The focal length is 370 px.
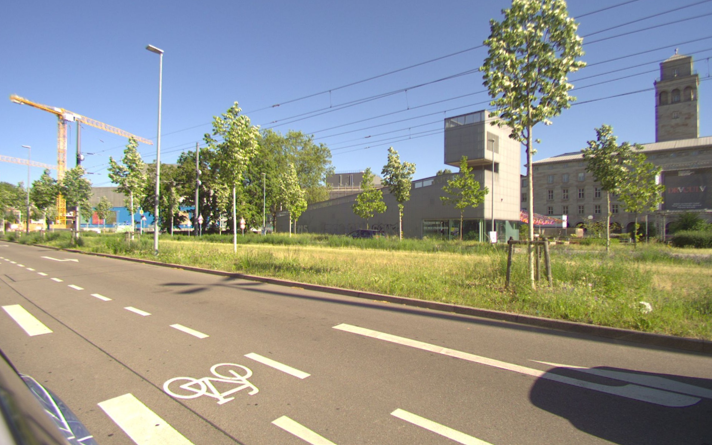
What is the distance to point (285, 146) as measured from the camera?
240 ft

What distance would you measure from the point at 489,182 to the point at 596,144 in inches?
899

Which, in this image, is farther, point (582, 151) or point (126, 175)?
point (126, 175)

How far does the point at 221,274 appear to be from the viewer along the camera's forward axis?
10642 millimetres

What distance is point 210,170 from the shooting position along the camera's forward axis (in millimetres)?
71207

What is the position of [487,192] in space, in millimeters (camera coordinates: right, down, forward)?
(11787, -2650, 33643)

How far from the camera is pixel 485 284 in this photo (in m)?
7.95

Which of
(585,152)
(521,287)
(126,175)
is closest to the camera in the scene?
(521,287)

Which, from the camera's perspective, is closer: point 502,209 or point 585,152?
point 585,152

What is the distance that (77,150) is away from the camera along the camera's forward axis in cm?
3002

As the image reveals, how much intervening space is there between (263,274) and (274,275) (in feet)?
1.14

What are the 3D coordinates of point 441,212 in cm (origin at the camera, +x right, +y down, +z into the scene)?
(951, -103, 4124)

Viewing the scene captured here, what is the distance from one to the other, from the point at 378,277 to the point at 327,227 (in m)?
44.9

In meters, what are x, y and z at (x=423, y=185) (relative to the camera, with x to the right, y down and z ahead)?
(7.78, -4.08, 42.93)

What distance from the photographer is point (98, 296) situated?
7.88m

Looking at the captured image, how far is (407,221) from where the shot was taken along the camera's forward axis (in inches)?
1751

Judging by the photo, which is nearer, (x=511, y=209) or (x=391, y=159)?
(x=391, y=159)

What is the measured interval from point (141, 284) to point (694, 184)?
2006 inches

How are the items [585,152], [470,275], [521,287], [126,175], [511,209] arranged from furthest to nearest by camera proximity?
[511,209] > [126,175] > [585,152] > [470,275] > [521,287]

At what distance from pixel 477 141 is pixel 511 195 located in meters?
8.48

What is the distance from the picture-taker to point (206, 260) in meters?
13.0

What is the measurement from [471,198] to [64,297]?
3627 centimetres

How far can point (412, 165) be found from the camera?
2152cm
